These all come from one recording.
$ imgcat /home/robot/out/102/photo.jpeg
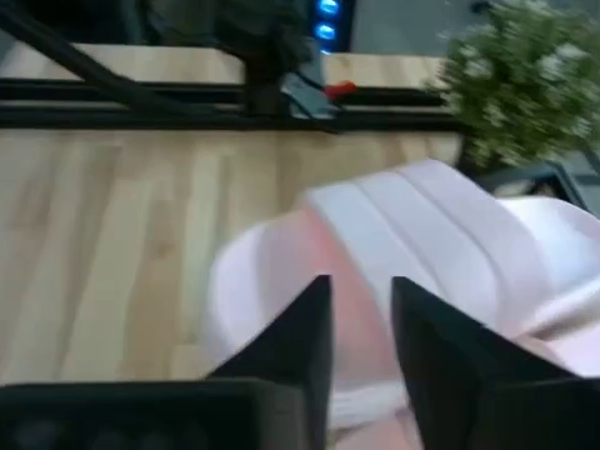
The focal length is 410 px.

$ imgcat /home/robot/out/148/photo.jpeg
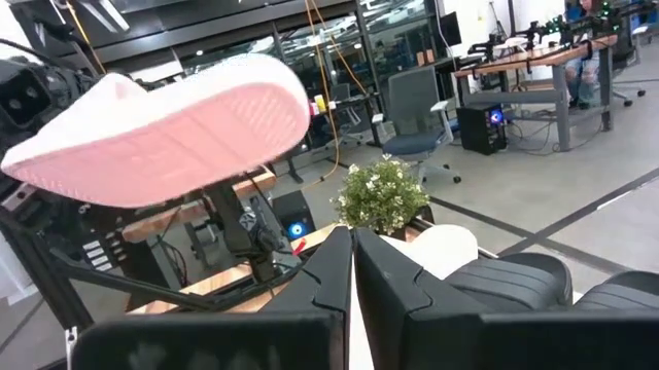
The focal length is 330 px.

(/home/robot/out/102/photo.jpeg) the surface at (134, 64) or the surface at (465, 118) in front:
The surface at (465, 118)
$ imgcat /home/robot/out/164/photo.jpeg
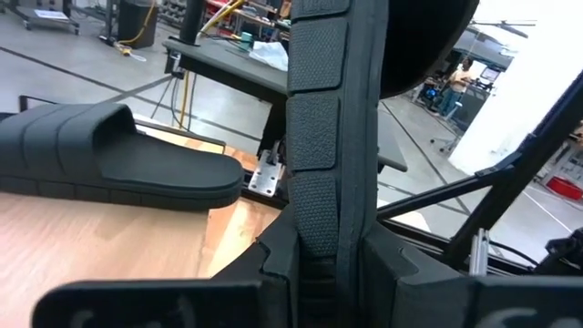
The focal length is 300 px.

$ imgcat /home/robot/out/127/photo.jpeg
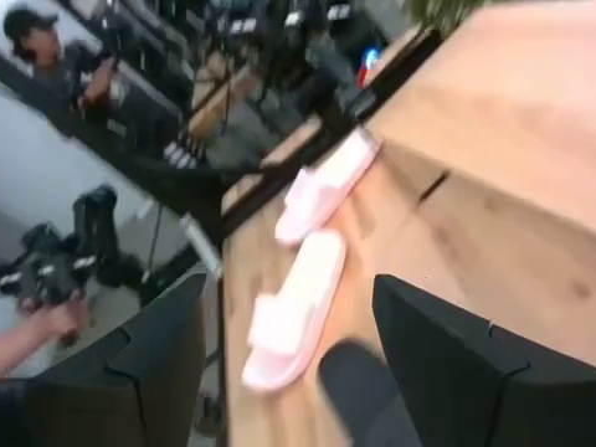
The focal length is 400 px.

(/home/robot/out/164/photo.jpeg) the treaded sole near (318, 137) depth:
3.3 in
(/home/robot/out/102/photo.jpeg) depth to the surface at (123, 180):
18.8 in
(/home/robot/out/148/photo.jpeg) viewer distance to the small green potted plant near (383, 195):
25.0 in
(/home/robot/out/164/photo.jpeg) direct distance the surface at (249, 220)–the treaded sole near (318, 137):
17.7 in
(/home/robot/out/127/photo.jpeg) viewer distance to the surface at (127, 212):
173.6 in
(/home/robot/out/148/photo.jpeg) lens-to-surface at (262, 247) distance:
28.8 in
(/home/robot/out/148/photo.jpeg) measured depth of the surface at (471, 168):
127.5 in
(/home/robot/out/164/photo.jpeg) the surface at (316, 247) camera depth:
3.3 in
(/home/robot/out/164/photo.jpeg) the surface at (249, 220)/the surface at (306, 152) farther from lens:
The surface at (249, 220)
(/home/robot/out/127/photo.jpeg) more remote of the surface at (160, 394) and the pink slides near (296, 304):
The pink slides near (296, 304)
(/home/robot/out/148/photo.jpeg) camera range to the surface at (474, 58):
152.2 in
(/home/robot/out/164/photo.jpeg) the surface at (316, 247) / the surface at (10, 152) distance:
9.7 in
